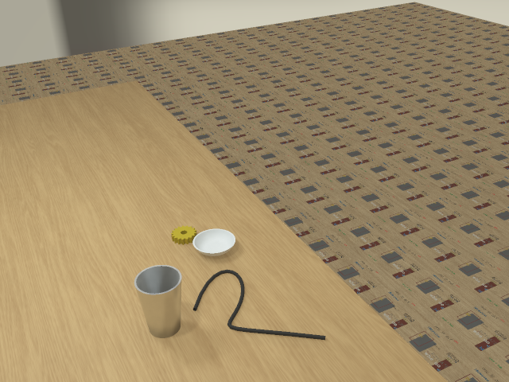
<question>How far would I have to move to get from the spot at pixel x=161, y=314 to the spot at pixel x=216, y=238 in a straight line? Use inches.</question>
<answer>11.3 inches</answer>
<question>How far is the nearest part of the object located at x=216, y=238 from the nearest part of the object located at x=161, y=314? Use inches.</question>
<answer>6.1 inches</answer>
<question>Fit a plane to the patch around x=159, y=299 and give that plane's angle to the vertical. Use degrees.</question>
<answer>6 degrees</answer>
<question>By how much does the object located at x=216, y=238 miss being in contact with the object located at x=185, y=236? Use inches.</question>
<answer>0.5 inches</answer>
